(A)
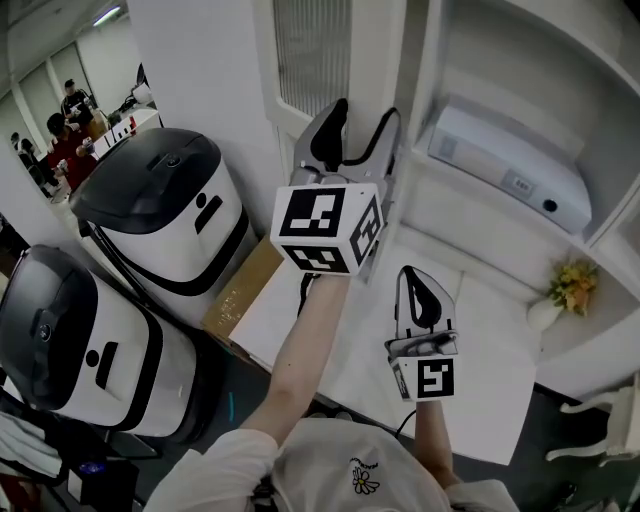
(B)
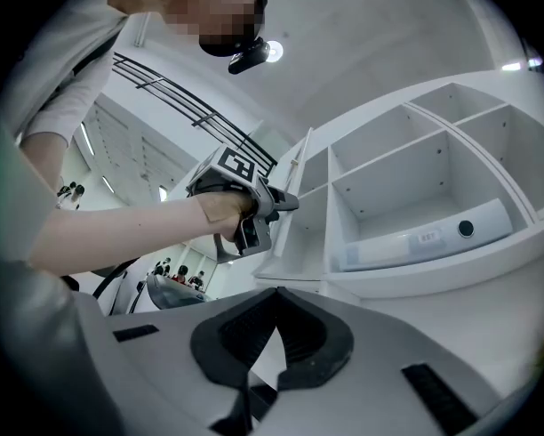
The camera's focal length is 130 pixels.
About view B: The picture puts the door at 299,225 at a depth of 0.7 m.
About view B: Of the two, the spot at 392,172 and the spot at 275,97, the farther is the spot at 275,97.
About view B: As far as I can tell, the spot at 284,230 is 0.2 m from the camera.
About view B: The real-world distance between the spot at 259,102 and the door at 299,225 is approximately 3.9 m.
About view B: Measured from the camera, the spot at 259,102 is 3.0 m away.
